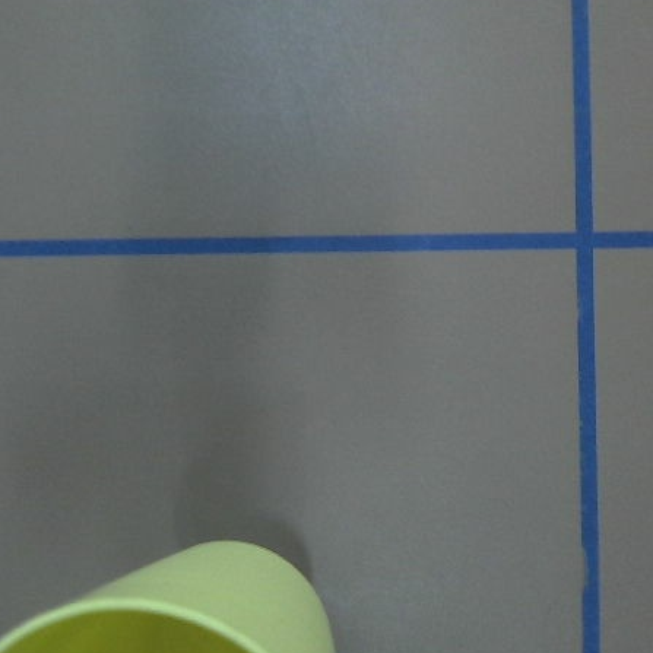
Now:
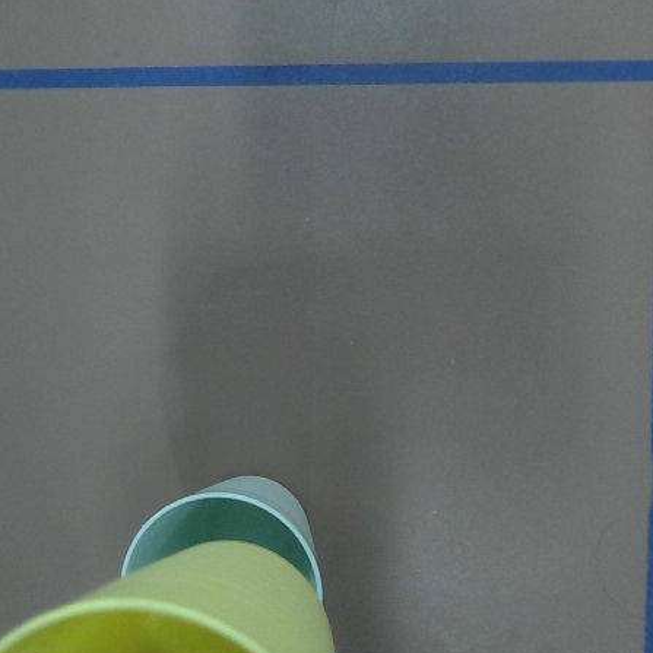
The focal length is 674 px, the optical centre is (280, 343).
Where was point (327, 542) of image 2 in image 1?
hidden
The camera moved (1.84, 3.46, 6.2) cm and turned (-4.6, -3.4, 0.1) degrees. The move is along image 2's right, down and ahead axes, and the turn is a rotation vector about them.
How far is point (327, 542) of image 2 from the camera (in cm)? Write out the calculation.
Match in image 1: hidden, so can't triangulate
Estimated depth ≈ 32.2 cm
